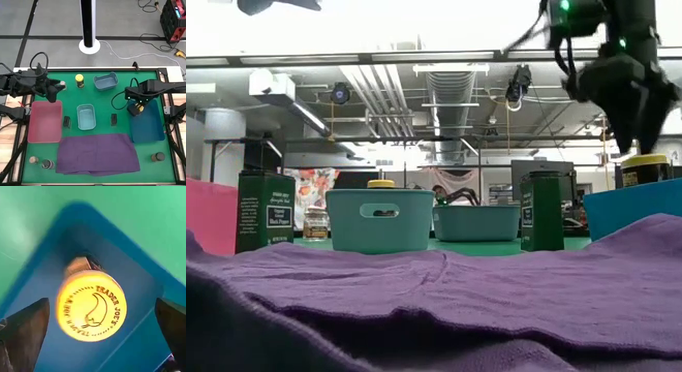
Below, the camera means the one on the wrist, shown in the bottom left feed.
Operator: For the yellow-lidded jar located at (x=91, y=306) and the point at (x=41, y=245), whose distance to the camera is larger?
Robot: The point at (x=41, y=245).
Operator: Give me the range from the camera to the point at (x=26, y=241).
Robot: 8.0 inches.
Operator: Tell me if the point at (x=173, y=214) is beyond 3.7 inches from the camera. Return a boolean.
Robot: True
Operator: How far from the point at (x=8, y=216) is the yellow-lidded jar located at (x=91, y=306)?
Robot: 6.1 inches.
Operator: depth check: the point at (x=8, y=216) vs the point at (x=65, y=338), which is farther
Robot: The point at (x=65, y=338).
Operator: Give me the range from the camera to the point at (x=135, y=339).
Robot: 9.9 inches.
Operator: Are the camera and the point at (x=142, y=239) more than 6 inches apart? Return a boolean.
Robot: True
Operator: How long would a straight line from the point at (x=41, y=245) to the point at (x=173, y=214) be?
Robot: 6.8 inches.
